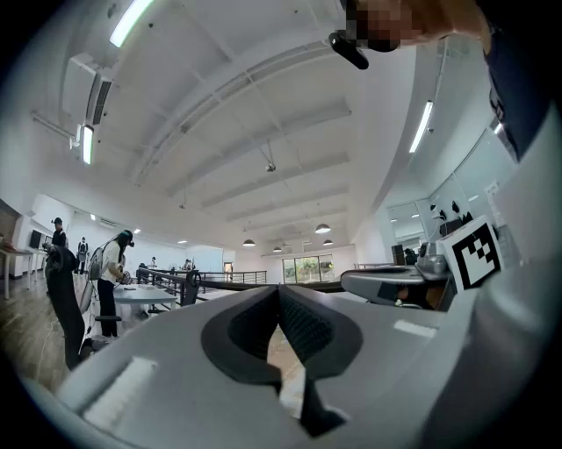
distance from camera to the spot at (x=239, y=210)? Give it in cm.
582.3 centimeters
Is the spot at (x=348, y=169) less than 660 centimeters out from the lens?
yes
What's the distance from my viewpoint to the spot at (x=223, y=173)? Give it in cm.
363.1 centimeters
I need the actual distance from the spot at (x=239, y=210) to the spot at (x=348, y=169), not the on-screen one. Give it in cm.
460.8 centimeters
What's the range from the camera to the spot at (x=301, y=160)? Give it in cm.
341.4 centimeters
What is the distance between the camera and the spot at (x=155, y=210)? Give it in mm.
3507 millimeters
